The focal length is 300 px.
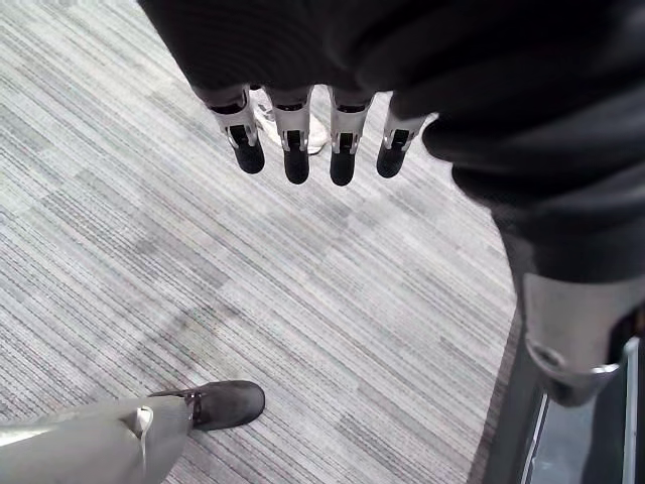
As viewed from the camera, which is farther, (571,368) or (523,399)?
(523,399)

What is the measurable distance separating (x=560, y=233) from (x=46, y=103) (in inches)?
36.85

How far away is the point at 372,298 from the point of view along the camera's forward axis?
0.66 metres

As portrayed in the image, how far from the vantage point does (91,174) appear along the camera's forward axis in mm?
618

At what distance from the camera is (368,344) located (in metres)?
0.62

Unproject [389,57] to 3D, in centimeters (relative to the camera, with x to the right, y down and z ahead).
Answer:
(1.1, -3.8, 6.1)

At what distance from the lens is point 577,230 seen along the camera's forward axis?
64 mm

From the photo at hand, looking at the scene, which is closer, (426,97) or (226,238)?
(426,97)

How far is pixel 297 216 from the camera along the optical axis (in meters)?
0.70

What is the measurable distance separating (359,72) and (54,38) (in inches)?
40.96

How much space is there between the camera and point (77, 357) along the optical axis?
1.636 ft

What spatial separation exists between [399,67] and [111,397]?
2.055ft

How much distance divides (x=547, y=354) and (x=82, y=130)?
0.86 m

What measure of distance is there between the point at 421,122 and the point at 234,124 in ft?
0.26

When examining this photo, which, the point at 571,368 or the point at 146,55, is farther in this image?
the point at 146,55

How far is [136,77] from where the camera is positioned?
0.73m

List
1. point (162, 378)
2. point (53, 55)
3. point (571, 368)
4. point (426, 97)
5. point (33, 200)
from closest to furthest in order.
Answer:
point (426, 97)
point (571, 368)
point (162, 378)
point (33, 200)
point (53, 55)

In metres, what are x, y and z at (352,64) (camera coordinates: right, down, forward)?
(0.004, -0.041, 0.068)

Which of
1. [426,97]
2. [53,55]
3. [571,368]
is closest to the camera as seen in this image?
[426,97]

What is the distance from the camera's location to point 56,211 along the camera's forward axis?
576 millimetres

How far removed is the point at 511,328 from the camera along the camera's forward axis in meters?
0.72

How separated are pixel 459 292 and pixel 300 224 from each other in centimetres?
40.3

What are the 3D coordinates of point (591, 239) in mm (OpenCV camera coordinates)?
(54, -2, 64)
